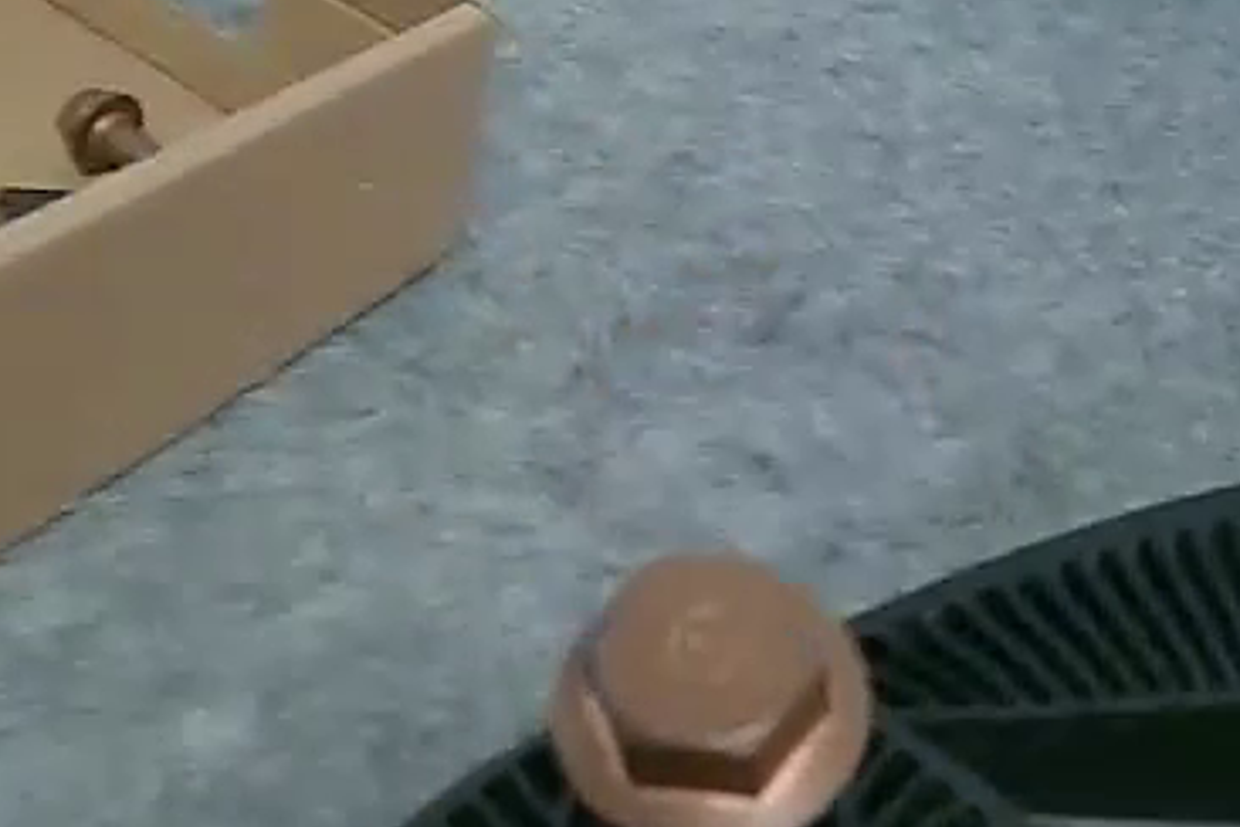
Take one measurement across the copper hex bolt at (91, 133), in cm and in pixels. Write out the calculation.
Real span ≈ 1.8 cm
Opposite edges: (65, 146), (139, 112)
Span in pixels = √((139 − 65)² + (146 − 112)²) = 81 px
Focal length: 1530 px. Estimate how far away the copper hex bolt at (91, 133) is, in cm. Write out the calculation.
Distance = focal length × real span ÷ span in pixels = 1530 × 1.8 ÷ 81 = 34.0 cm
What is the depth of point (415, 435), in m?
0.333
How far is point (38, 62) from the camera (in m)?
0.386
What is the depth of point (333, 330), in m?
0.348
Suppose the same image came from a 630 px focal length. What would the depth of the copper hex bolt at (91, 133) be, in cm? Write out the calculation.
Distance = focal length × real span ÷ span in pixels = 630 × 1.8 ÷ 81 = 14.0 cm
